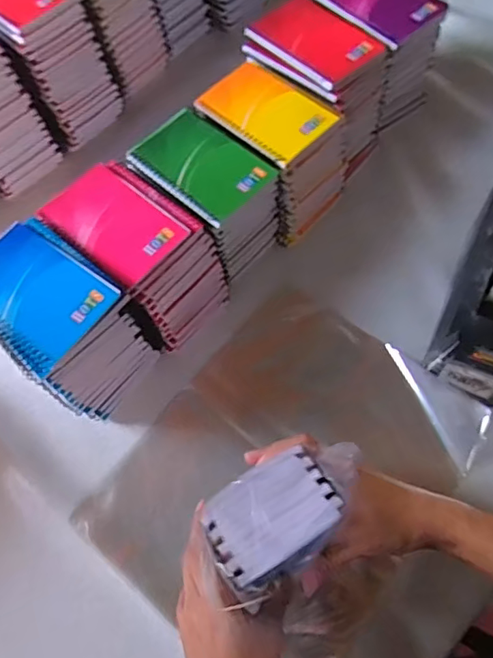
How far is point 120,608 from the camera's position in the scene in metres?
0.459

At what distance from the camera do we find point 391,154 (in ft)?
2.171

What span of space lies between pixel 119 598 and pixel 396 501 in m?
0.255

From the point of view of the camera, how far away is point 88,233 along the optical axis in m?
0.478

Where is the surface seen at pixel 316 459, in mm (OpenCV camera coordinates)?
(50, 93, 382)

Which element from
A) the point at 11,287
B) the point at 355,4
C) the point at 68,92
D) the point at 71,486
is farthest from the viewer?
the point at 68,92

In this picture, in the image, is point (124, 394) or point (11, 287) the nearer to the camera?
point (11, 287)

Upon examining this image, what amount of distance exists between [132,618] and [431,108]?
67.0 cm

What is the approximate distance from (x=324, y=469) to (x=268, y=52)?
43.7cm

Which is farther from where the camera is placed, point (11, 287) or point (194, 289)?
point (194, 289)

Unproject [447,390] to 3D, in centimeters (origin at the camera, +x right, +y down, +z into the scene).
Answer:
(19.0, 5.8, 50.4)

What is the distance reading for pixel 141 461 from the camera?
50.8cm

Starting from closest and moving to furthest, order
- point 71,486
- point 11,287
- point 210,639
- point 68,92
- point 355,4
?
point 210,639, point 11,287, point 71,486, point 355,4, point 68,92

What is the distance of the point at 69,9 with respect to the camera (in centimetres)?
57.3

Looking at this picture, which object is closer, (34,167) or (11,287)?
(11,287)

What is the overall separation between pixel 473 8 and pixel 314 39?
0.502 meters

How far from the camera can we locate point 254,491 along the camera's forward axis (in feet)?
1.197

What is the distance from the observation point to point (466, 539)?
14.57 inches

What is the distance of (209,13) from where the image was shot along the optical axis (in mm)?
760

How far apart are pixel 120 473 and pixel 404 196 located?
0.446 metres

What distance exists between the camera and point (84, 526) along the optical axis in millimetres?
484

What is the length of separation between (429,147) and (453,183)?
0.063 metres

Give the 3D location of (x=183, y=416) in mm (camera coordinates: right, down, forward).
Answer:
(-63, 88, 527)
